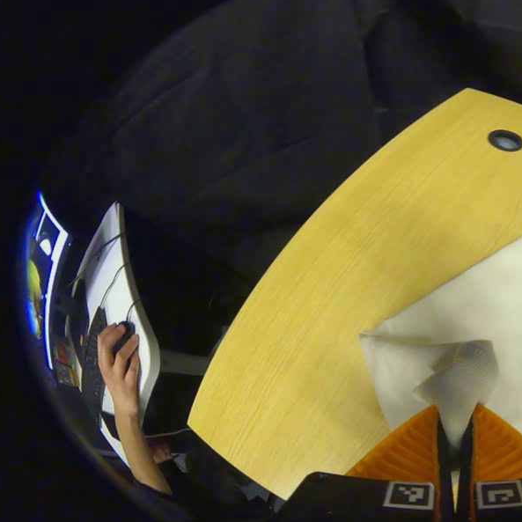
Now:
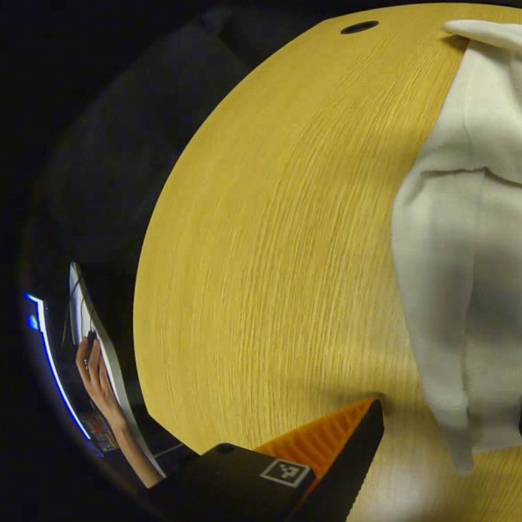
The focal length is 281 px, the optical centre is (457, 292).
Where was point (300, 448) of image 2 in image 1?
on the gripper
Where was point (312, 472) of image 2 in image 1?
on the gripper
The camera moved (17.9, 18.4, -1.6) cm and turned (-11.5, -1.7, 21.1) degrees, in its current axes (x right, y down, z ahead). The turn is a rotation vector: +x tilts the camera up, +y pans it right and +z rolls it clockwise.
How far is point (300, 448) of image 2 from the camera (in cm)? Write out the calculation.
In image 1: it moves with the camera, so can't triangulate
Depth by eye ≈ 7.9 cm
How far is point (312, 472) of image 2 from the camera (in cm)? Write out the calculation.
In image 1: it moves with the camera, so can't triangulate
Depth by eye ≈ 6.2 cm
